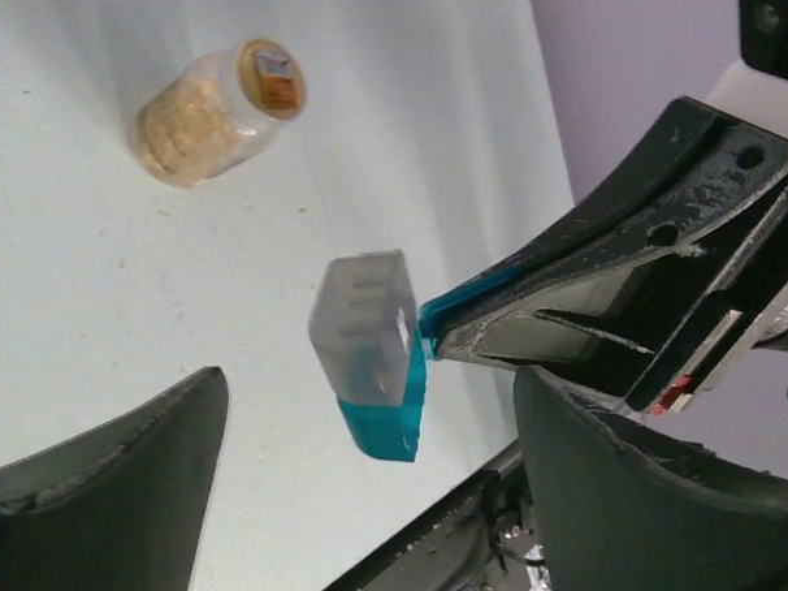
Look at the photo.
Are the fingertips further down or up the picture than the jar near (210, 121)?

In the picture, the fingertips appear further down.

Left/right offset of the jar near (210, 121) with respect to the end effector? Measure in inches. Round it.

I'd say 3 inches to the left.

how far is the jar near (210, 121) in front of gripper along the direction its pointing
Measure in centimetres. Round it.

15 centimetres from the fingertips.

